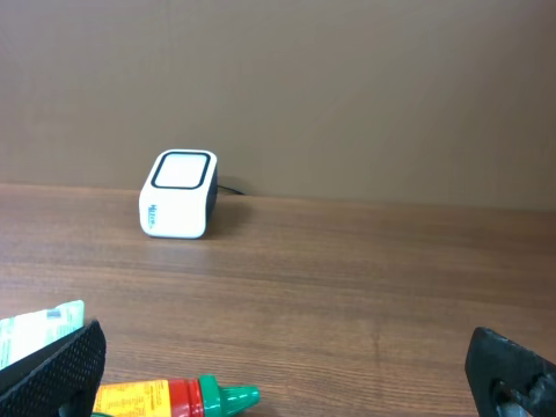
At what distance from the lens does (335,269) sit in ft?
1.46

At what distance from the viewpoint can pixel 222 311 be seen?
0.38m

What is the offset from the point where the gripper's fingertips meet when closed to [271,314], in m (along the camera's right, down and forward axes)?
(-0.008, 0.071, 0.281)

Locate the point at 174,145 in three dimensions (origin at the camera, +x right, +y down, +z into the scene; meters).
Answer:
(-0.169, -0.103, 0.615)

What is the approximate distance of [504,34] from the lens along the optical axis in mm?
496

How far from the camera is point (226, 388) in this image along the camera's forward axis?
26.8 centimetres

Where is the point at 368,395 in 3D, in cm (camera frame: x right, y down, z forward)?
(7.1, 14.7, 29.2)

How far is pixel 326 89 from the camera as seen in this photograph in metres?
0.55

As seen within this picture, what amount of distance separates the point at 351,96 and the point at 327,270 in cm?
26.7

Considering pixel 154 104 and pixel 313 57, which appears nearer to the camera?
pixel 313 57

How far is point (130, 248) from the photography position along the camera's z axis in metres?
0.48

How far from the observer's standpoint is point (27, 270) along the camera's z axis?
43.8 cm

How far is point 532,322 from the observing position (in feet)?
1.20

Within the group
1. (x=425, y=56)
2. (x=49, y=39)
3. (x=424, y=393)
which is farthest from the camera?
(x=49, y=39)

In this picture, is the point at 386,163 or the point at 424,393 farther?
the point at 386,163

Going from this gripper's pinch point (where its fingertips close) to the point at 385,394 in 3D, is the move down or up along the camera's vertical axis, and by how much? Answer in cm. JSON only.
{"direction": "down", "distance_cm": 11.1}

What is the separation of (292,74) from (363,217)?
23.7 centimetres

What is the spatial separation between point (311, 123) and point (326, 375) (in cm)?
38.0

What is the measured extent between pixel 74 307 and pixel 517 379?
360mm

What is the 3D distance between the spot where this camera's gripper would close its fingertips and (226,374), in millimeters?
241

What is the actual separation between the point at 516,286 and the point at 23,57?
0.75 meters

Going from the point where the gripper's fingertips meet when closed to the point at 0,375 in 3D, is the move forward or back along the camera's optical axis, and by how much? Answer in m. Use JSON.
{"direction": "back", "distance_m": 0.027}

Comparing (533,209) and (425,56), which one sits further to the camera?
(533,209)

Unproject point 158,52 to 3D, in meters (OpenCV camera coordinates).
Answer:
(-0.176, -0.229, 0.554)

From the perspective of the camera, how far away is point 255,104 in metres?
0.57

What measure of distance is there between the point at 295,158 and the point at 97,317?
364 millimetres

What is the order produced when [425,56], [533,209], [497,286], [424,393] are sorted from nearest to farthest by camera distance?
[424,393] < [497,286] < [425,56] < [533,209]
